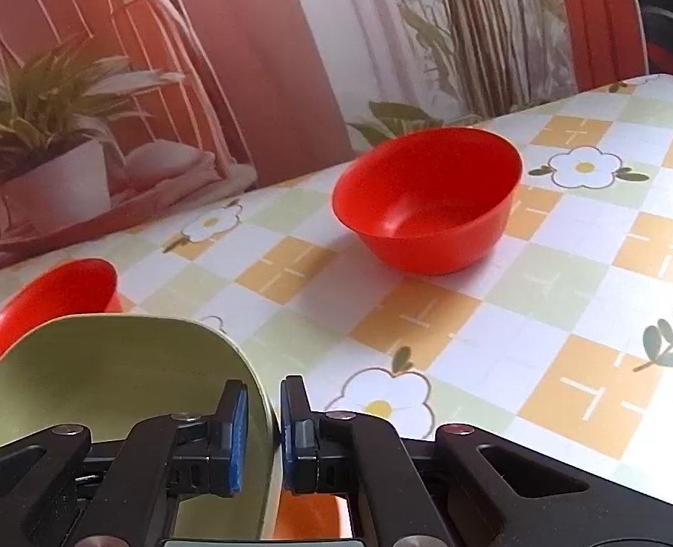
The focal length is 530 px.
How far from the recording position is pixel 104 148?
557mm

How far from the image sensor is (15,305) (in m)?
0.362

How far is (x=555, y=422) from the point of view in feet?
0.762

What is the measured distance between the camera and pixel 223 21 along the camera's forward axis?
0.496 m

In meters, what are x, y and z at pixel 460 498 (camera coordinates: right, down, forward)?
(0.020, 0.035, 0.079)

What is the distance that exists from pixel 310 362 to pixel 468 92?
0.412m

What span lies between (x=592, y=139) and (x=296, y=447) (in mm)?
383

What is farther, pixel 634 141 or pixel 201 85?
pixel 201 85

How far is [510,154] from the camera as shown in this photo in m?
0.315

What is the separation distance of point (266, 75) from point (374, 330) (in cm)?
34.8

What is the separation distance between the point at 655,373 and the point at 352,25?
44.6 centimetres

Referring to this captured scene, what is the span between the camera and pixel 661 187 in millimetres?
321

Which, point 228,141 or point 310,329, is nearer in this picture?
point 310,329

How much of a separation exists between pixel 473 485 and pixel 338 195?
0.903 ft

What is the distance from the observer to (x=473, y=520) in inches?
2.84

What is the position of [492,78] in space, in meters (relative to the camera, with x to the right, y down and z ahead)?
(0.184, -0.220, 0.577)

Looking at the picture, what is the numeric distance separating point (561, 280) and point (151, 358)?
22.9 centimetres

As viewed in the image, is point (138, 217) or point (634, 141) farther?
point (138, 217)

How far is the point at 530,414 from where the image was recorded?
0.789 ft

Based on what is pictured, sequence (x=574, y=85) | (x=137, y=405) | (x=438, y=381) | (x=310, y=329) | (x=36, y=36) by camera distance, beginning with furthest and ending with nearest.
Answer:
(x=574, y=85) > (x=36, y=36) > (x=310, y=329) > (x=438, y=381) > (x=137, y=405)

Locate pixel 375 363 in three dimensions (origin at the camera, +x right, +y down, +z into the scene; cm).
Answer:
(2.2, 4.9, 29.4)

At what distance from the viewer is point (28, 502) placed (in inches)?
2.37

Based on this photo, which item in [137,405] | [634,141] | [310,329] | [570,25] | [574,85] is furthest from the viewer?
[574,85]
